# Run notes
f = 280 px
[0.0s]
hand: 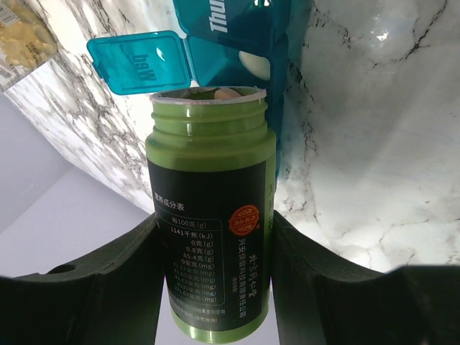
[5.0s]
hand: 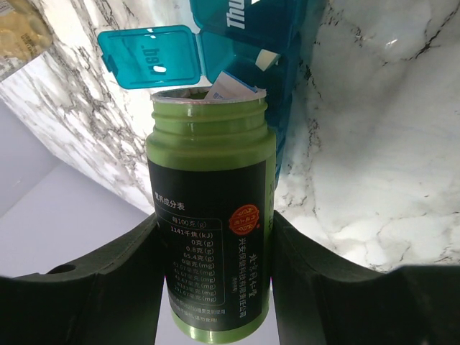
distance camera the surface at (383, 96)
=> approx. 0.112 m
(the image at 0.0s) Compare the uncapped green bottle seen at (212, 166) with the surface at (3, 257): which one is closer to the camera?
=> the uncapped green bottle seen at (212, 166)
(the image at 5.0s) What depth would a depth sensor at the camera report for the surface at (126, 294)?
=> approx. 0.074 m
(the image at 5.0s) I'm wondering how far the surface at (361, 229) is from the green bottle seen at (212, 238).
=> approx. 0.140 m
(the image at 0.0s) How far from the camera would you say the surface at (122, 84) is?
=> approx. 0.127 m
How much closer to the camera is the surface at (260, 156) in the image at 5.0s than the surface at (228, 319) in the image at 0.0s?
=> 0.022 m
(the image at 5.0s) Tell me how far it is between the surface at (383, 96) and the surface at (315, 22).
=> approx. 0.040 m
